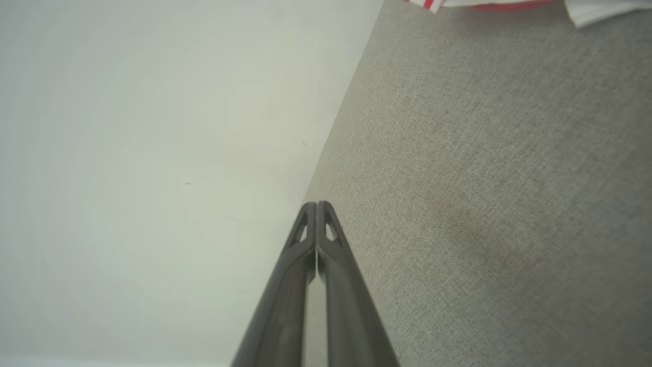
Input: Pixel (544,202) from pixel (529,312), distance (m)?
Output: 0.052 m.
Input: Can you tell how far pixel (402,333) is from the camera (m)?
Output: 0.174 m.
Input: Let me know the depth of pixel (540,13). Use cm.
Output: 13.8 cm.
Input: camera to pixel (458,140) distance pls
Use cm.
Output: 17.2 cm.
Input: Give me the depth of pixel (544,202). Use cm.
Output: 11.8 cm.
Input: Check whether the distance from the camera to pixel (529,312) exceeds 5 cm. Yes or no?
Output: Yes.
